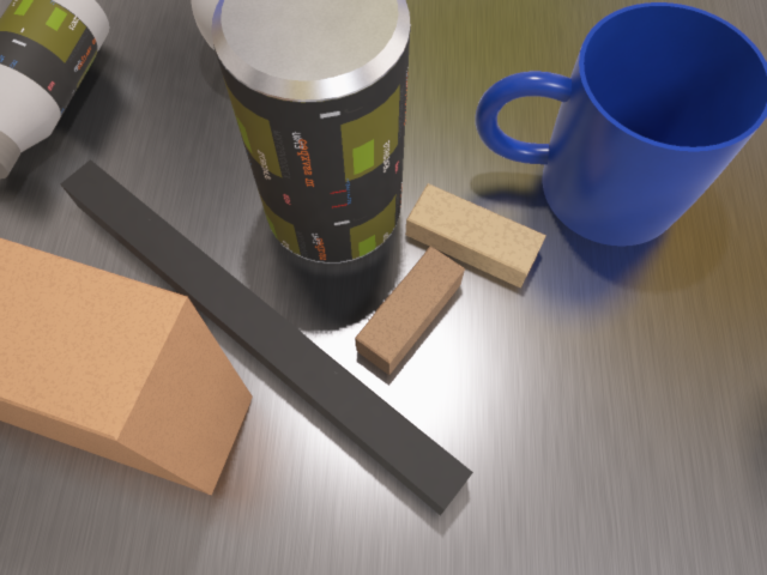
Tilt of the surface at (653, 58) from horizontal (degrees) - 89 deg
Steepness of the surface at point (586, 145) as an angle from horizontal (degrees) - 90 deg
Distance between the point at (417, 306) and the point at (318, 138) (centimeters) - 9.3 centimeters
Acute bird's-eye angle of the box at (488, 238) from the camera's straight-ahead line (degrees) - 63 deg
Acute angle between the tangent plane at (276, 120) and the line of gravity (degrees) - 0 deg
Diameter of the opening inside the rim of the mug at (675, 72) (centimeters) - 7.1 centimeters
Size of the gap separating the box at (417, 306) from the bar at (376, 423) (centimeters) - 1.3 centimeters
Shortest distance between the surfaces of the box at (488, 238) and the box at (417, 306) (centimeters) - 0.8 centimeters
